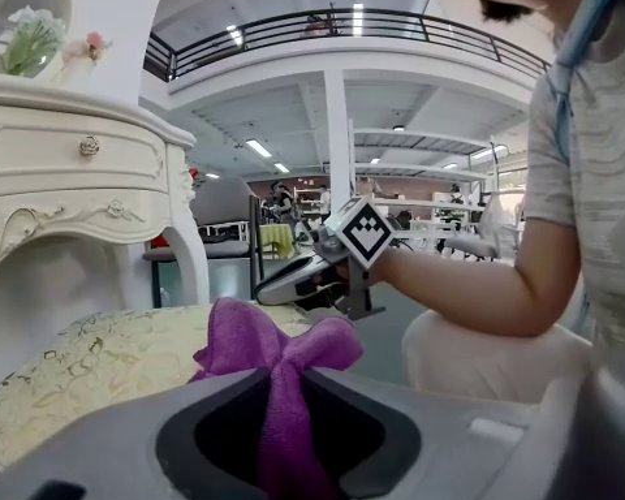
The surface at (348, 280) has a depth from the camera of 0.251 meters.
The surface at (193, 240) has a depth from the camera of 0.441 meters.
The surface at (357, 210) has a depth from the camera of 0.235 meters.
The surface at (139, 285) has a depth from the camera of 0.594 meters.
